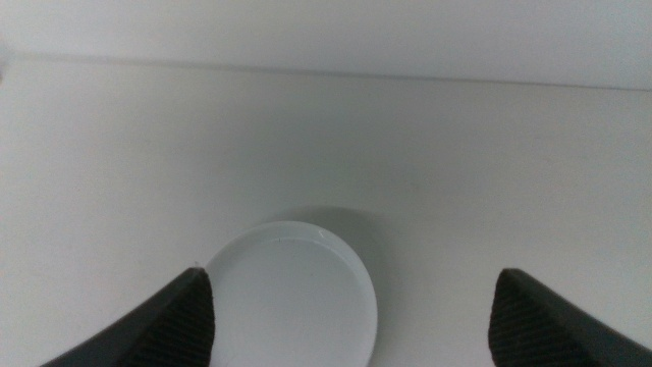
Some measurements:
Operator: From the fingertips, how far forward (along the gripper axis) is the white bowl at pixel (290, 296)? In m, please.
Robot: 0.275
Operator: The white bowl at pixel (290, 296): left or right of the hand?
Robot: left
